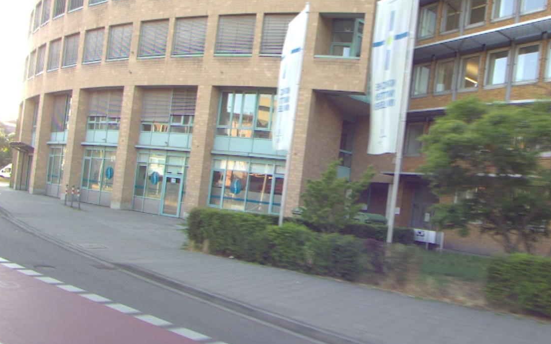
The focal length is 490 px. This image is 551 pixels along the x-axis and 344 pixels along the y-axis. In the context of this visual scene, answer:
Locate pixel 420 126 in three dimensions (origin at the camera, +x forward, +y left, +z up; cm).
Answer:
(2601, -779, 239)

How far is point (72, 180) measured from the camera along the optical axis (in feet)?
106

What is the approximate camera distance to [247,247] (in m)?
11.7

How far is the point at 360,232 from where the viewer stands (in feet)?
62.7

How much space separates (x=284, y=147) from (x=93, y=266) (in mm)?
6402

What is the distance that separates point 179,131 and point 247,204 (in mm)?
6416

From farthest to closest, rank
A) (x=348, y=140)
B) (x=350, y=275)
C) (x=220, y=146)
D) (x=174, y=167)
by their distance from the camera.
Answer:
(x=348, y=140) > (x=174, y=167) > (x=220, y=146) > (x=350, y=275)

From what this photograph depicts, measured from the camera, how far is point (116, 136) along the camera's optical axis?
30.7 metres

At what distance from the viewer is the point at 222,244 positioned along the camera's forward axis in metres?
12.4

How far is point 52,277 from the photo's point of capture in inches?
333

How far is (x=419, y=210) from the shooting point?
1068 inches

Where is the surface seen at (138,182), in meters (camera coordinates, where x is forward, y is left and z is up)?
(29.32, 7.79, -0.65)

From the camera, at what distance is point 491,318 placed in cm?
755

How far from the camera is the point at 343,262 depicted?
394 inches

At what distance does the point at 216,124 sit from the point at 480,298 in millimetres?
19198

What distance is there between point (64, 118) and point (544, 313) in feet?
110

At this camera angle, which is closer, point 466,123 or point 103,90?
point 466,123

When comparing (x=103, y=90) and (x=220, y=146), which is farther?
(x=103, y=90)

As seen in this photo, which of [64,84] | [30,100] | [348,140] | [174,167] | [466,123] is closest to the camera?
[466,123]

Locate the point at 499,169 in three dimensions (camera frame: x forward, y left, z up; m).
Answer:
(9.30, -4.42, 0.07)

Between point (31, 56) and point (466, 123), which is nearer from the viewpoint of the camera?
point (466, 123)

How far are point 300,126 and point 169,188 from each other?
854 centimetres

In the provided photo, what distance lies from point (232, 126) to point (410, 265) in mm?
17819
